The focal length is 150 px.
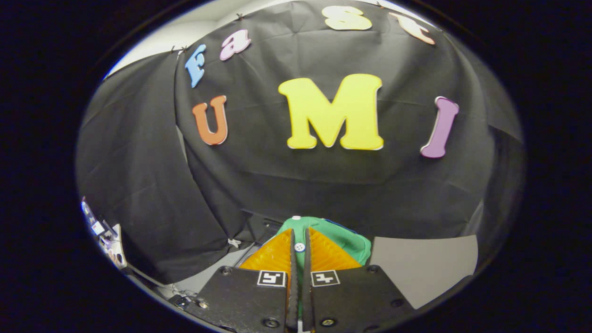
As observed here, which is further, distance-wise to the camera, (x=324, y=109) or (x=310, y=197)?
(x=310, y=197)

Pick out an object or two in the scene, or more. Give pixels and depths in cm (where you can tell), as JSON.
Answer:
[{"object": "black cloth wall", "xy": [327, 186], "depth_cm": 65.6}, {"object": "green cloth", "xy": [347, 240]}]

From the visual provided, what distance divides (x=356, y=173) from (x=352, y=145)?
5.45 inches

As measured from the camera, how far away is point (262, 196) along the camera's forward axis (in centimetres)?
84.7

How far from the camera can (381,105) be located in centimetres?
42.4

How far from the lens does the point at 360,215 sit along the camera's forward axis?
0.664m

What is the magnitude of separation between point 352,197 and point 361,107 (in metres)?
0.436

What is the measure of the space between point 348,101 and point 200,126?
84.6cm

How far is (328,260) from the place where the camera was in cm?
8.0

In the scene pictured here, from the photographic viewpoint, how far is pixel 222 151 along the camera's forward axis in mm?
793

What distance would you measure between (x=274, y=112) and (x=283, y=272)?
0.611 meters

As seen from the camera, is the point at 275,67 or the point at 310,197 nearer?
the point at 275,67

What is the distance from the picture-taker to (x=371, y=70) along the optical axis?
368 mm

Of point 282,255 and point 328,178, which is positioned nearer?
point 282,255

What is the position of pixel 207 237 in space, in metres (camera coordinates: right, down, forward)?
(-0.780, 0.699, 1.013)

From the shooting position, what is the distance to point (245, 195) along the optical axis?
2.943ft

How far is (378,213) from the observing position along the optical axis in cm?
62.0

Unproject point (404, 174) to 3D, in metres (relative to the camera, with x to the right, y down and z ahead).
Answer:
(0.442, 0.036, 0.501)
